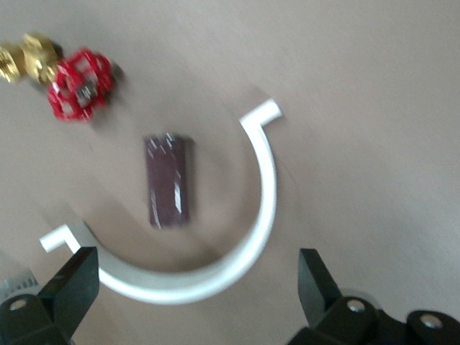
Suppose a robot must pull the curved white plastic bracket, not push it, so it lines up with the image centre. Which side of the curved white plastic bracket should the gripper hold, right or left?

right

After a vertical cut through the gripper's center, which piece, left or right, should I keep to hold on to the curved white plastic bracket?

left

